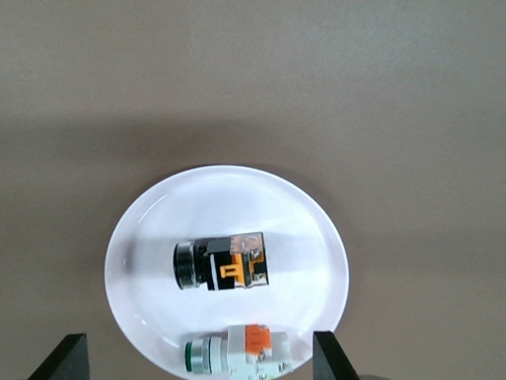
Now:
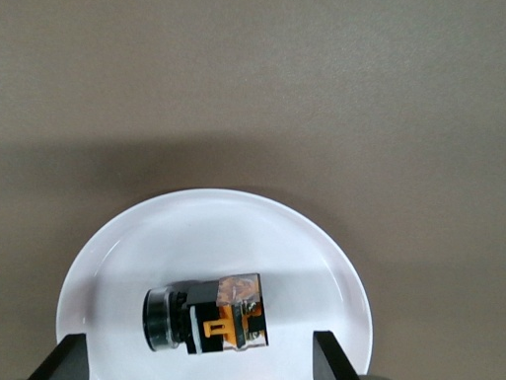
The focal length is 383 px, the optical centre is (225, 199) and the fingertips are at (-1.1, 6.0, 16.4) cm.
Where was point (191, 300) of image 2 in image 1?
[210, 250]
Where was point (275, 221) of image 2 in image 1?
[277, 192]
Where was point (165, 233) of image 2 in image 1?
[189, 199]
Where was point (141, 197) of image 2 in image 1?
[170, 172]
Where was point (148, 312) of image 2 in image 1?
[177, 259]
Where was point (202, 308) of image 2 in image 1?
[219, 256]
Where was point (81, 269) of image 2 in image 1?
[123, 228]
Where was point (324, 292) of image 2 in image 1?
[313, 250]
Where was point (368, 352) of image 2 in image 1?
[344, 294]
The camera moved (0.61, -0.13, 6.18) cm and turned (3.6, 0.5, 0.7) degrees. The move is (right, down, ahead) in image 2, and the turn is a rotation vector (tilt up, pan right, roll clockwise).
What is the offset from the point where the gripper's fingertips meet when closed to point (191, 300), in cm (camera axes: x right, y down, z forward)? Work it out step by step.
Same point in image 1: (210, 250)
Lens distortion: small
Without the rotation = (210, 250) rotated by (-3.6, -0.5, -0.7) degrees = (207, 275)
Disparity in y = 275 - 300 = -25 px
Pixels from centre = 275 - 199 = 76 px
Depth = (focal length × move down - pixels from centre × move ahead) / disparity = (383 × (-0.13) - 76 × 6.18) / (-25) = (-49.79 - 469.68) / (-25) = -519.47 / (-25) = 20.8 cm
Right of the camera = (x - centre x) × depth / focal length = (191 - 225) × 20.8 / 383 = -1.8 cm
Down from the camera = (y - centre y) × depth / focal length = (300 - 199) × 20.8 / 383 = 5.5 cm
Offset = (right, down, depth) - fingertips = (-1.8, 5.5, 20.8) - (-1.1, 6.0, 16.4) = (-0.7, -0.5, 4.4) cm
Would closing now pinch that exact spot? no
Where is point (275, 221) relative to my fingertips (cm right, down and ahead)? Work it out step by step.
Same point in image 1: (277, 192)
Lens distortion: small
Without the rotation = (277, 192) rotated by (-3.6, -0.5, -0.7) degrees = (274, 215)
Disparity in y = 215 - 221 = -6 px, too small to triangulate
Estimated depth ≈ 21.7 cm
Right of the camera = (x - centre x) × depth / focal length = (275 - 225) × 21.7 / 383 = 2.8 cm
Down from the camera = (y - centre y) × depth / focal length = (221 - 199) × 21.7 / 383 = 1.2 cm
Offset = (right, down, depth) - fingertips = (2.8, 1.2, 21.7) - (-1.1, 6.0, 16.4) = (3.9, -4.8, 5.3) cm
Would closing now pinch that exact spot? no
